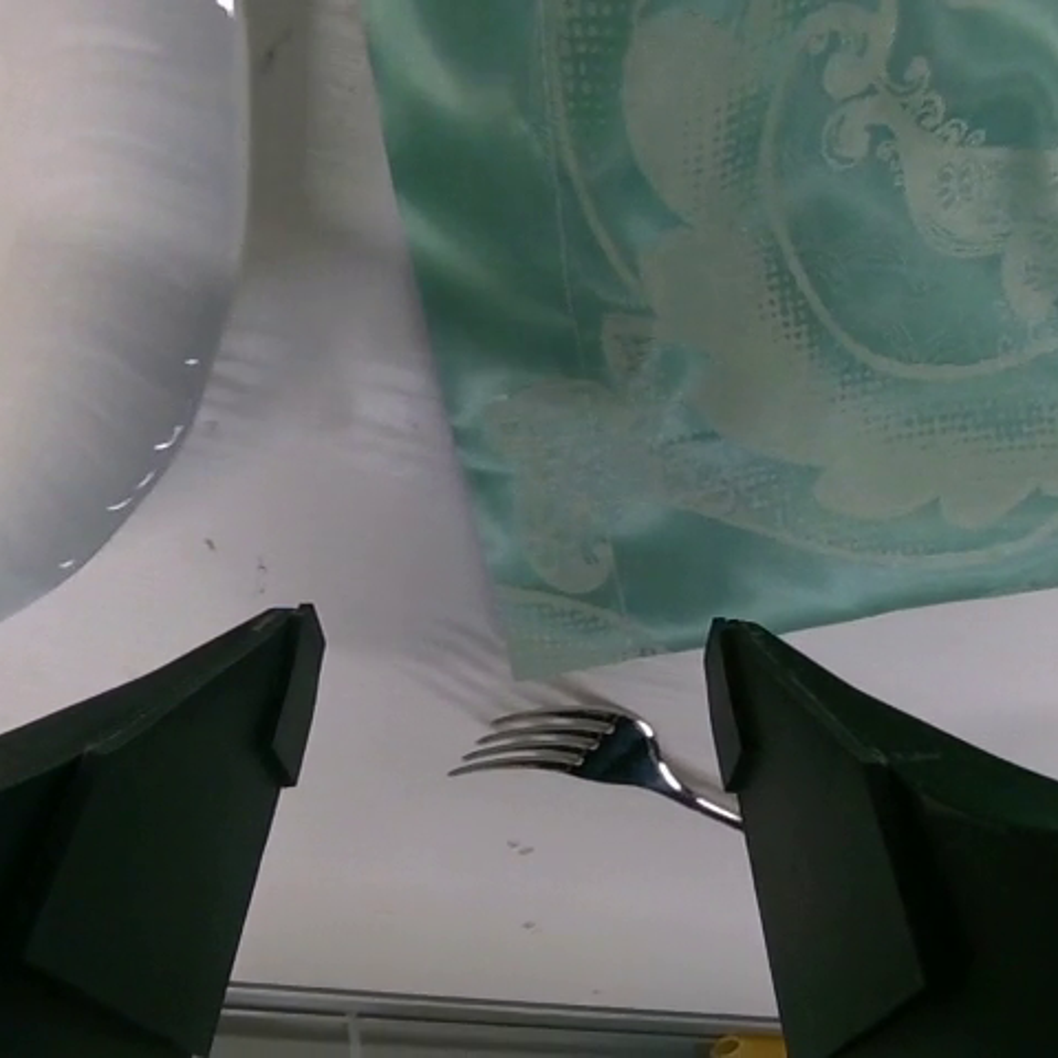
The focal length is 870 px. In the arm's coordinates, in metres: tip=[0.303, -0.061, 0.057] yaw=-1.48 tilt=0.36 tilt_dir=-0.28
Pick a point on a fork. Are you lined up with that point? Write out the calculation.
Fork: pixel (589, 743)
Going straight down, the gripper lands at: (489, 515)
Offset right in the picture: about 0.025 m
Offset up in the picture: about -0.078 m
Picture right, in the arm's axes = (cos(yaw), sin(yaw)) = (cos(-1.48), sin(-1.48)) = (0.091, -0.996)
Picture up, in the arm's axes = (-sin(yaw), cos(yaw)) = (0.996, 0.091)
Move = offset right * picture right + offset up * picture up = 0.025 * (0.091, -0.996) + (-0.078) * (0.996, 0.091) = (-0.075, -0.032) m
New position = tip + move = (0.303, -0.061) + (-0.075, -0.032) = (0.228, -0.093) m
Distance to move = sqrt((-0.075)^2 + (-0.032)^2) = 0.082 m
Lined up (within 0.02 m)? 0.082 >= 0.02, so no
